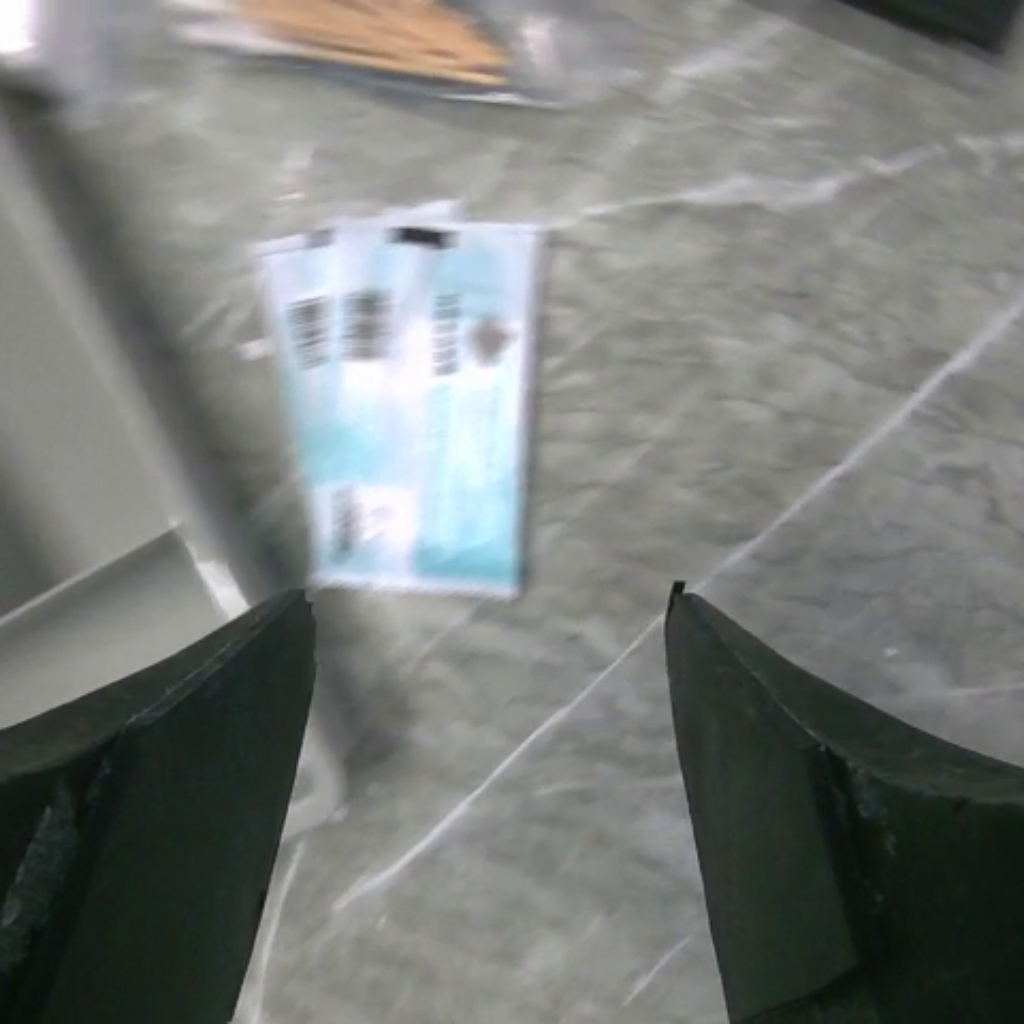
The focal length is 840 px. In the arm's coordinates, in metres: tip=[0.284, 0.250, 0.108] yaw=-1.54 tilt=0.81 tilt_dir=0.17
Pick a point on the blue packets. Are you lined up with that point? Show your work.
Blue packets: pixel (425, 406)
Going straight down, the gripper lands at: (550, 549)
Error right in the picture ~ -0.034 m
Error up in the picture ~ 0.041 m
Picture right, in the arm's axes = (cos(yaw), sin(yaw)) = (cos(-1.54), sin(-1.54)) = (0.031, -1.000)
Picture up, in the arm's axes = (-sin(yaw), cos(yaw)) = (1.000, 0.031)
Move = error right * picture right + error up * picture up = -0.034 * (0.031, -1.000) + 0.041 * (1.000, 0.031) = (0.040, 0.035) m
Goal = tip + move = (0.284, 0.250) + (0.040, 0.035) = (0.324, 0.285) m
Length of the move = sqrt(0.040**2 + 0.035**2) = 0.053 m
Lined up (within 0.02 m)? 0.053 >= 0.02, so no
